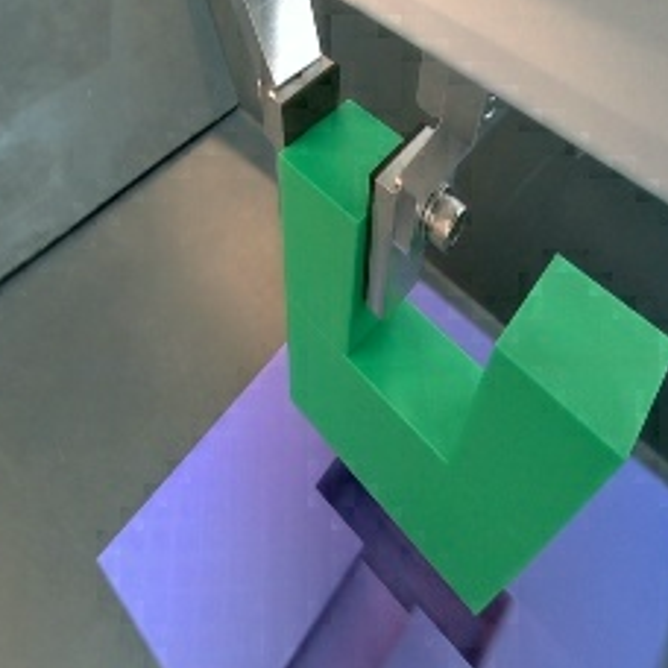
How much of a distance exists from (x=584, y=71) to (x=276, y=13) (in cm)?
8.5

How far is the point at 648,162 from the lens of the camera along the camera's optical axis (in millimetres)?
62

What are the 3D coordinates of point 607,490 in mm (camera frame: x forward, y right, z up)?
(255, 152, -65)

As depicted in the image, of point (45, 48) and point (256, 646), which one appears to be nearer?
point (256, 646)

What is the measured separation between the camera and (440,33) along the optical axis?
0.076 metres

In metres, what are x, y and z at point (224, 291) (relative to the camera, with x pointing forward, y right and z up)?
(0.378, -0.091, 0.026)

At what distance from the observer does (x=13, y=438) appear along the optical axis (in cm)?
31.5

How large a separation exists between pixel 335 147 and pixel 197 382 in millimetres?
241

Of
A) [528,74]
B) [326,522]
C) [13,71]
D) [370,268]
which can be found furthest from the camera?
[13,71]

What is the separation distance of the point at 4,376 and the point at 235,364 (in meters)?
0.175

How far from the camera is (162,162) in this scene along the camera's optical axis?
1.473ft

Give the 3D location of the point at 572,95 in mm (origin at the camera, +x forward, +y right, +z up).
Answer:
(65, 33, 25)

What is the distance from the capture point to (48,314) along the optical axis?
0.363m

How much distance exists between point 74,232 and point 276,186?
0.186 metres

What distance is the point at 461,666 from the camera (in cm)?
21.3

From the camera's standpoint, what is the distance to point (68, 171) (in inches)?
15.78

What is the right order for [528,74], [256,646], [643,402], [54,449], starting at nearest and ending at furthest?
[528,74]
[643,402]
[256,646]
[54,449]

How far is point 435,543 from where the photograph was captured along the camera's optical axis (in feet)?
0.572

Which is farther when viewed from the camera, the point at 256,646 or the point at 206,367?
the point at 206,367

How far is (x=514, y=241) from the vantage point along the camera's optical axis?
354 mm

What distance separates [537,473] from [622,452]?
2.3cm

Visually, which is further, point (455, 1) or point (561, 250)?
point (561, 250)

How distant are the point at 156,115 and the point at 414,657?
1.362 feet
